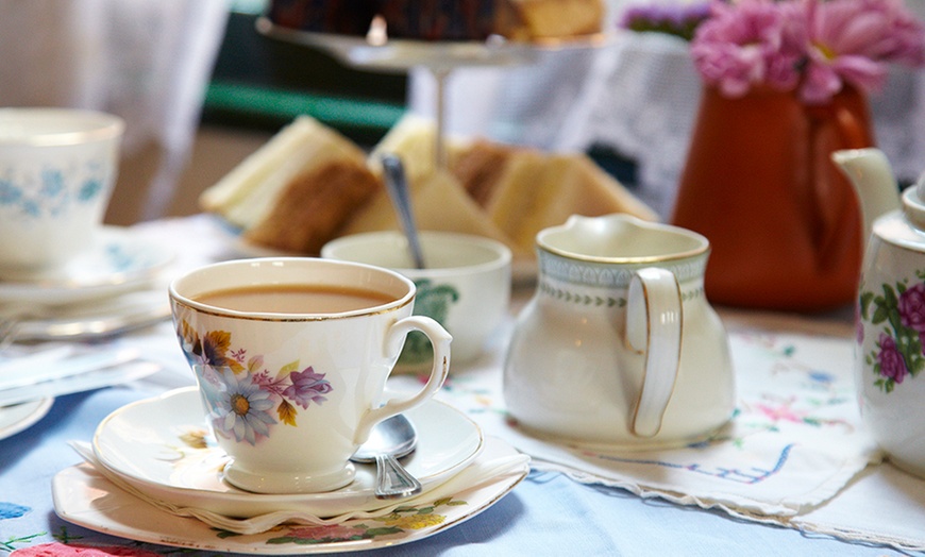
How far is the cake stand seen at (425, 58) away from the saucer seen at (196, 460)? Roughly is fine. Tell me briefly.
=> About 355 mm apart.
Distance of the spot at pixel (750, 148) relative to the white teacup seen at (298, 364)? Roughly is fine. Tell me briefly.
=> Looks like 349 mm.
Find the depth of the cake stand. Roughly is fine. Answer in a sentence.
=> The depth is 893 mm.
